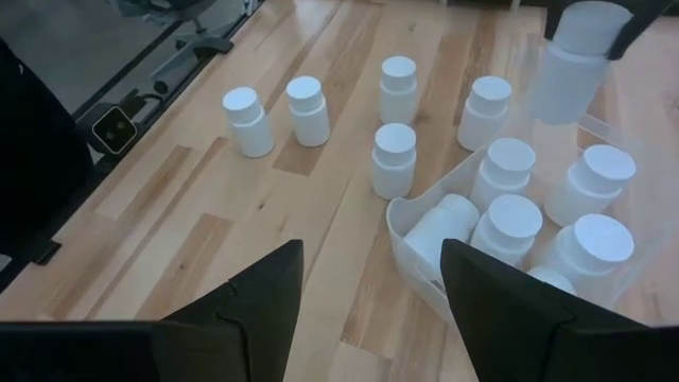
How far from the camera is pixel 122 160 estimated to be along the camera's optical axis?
41.0cm

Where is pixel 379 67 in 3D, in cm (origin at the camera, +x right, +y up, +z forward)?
(5.2, 17.2, 47.0)

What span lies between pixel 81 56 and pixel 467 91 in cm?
266.9

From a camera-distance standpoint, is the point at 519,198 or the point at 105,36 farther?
the point at 105,36

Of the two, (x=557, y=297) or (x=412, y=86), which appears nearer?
(x=557, y=297)

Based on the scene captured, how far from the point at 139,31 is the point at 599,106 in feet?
9.031

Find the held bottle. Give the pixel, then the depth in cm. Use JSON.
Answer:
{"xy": [578, 57], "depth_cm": 21.2}

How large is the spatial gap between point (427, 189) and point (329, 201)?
10.0 cm

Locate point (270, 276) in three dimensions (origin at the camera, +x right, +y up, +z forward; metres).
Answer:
(-0.016, -0.019, 0.078)

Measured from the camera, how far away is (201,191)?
373mm

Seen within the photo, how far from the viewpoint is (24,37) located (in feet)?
7.886

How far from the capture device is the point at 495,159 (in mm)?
269

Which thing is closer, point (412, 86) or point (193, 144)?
point (412, 86)

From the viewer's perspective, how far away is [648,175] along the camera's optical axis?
336mm

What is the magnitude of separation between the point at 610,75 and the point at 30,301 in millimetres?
678

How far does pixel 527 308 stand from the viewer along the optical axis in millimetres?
64

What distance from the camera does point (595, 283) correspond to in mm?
230

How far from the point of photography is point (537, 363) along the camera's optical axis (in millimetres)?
62
